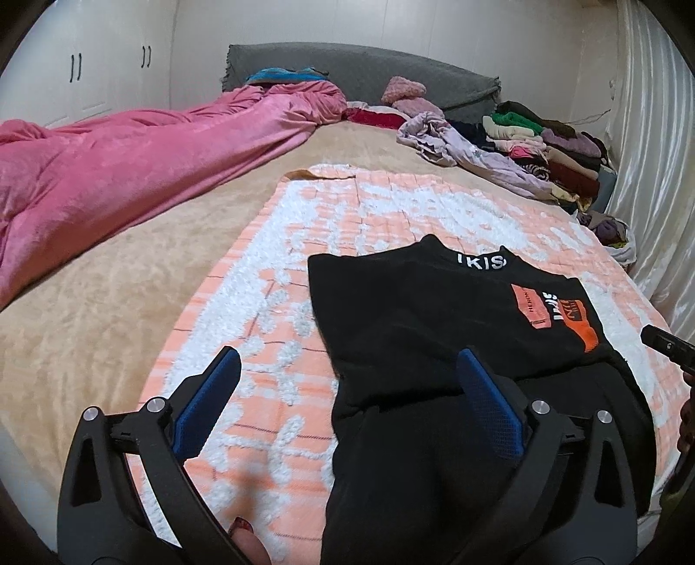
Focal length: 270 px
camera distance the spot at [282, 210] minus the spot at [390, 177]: -20.0cm.
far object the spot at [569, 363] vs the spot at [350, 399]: The spot at [569, 363].
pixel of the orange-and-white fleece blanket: [269, 270]
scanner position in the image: Not in frame.
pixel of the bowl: Bowl not found.
